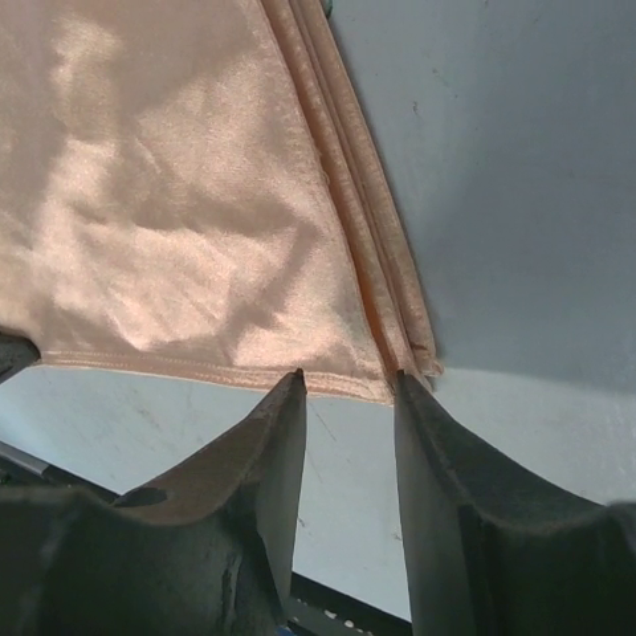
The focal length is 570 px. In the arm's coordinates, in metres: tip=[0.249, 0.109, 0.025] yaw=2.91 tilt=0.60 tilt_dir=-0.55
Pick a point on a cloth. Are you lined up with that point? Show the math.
Cloth: at (117, 146)
Where the gripper would land if lowered vertically: (379, 348)
Error right in the picture ≈ -0.092 m
Error up in the picture ≈ 0.037 m
Picture right, in the arm's axes = (cos(yaw), sin(yaw)) = (cos(2.91), sin(2.91)) = (-0.973, 0.230)
Picture up, in the arm's axes = (-sin(yaw), cos(yaw)) = (-0.230, -0.973)
Move = error right × picture right + error up × picture up = -0.092 × (-0.973, 0.230) + 0.037 × (-0.230, -0.973) = (0.081, -0.057) m
Goal = tip + move = (0.249, 0.109) + (0.081, -0.057) = (0.330, 0.052) m
Distance to move = √(0.081² + (-0.057)²) = 0.099 m
Lined up (within 0.02 m)? 0.099 ≥ 0.02, so no
